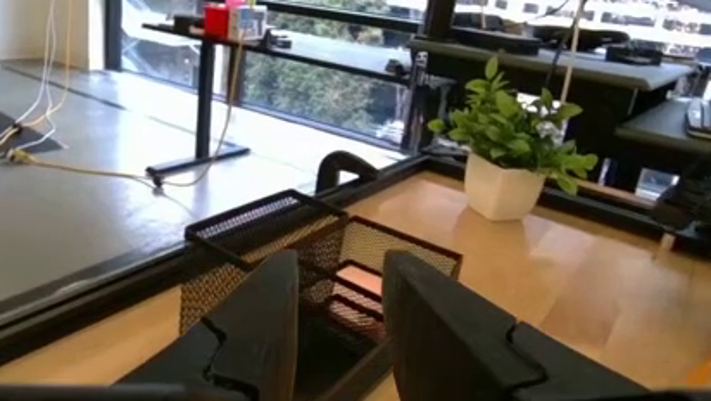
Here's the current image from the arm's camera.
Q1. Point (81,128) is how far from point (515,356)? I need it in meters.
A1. 3.725 m

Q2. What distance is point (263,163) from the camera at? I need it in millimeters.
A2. 3264 mm

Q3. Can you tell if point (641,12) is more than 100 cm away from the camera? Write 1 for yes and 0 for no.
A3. 1

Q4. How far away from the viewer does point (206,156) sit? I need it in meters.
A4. 3.136 m

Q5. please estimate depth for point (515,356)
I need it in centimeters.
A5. 6.8 cm

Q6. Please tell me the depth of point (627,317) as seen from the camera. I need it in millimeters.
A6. 521 mm

